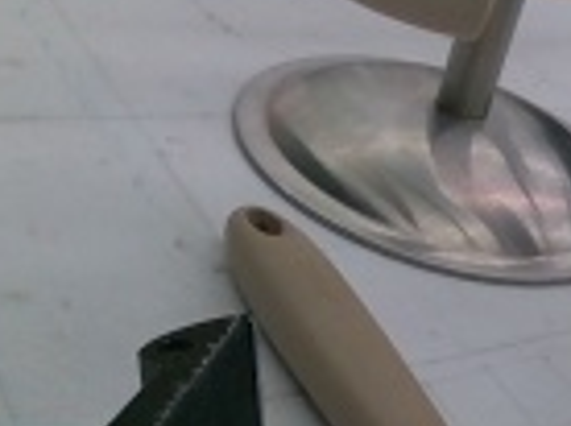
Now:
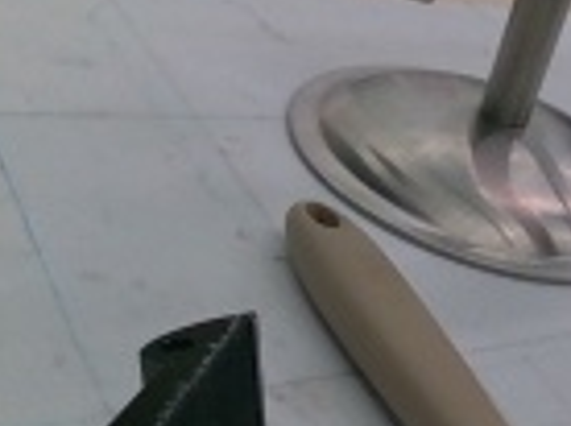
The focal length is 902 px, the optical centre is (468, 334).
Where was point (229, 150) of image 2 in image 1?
[169, 153]
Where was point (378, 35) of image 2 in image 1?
[333, 23]
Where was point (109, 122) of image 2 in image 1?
[38, 126]
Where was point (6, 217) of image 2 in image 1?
out of view
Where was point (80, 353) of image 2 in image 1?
out of view
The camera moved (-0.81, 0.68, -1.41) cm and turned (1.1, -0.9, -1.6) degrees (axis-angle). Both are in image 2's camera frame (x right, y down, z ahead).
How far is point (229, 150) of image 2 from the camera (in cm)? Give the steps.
In image 1: (169, 153)
Lens distortion: small
Corrected for the turn = (169, 153) rotated by (-1.1, 0.9, 1.6) degrees = (191, 164)
Parallax in x = 191 - 229 = -38 px
Pixels from centre = 191 - 468 = -277 px
Depth = (focal length × move right - pixels from centre × move ahead) / parallax = (902 × (-0.81) - (-277) × (-1.41)) / (-38) = (-730.62 - 390.57) / (-38) = -1121.19 / (-38) = 29.5 cm
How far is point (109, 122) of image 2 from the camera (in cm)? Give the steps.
In image 1: (38, 126)
Lens distortion: small
Corrected for the turn = (38, 126) rotated by (-1.1, 0.9, 1.6) degrees = (63, 134)
Parallax in x = 63 - 109 = -46 px
Pixels from centre = 63 - 468 = -405 px
Depth = (focal length × move right - pixels from centre × move ahead) / parallax = (902 × (-0.81) - (-405) × (-1.41)) / (-46) = (-730.62 - 571.05) / (-46) = -1301.67 / (-46) = 28.3 cm
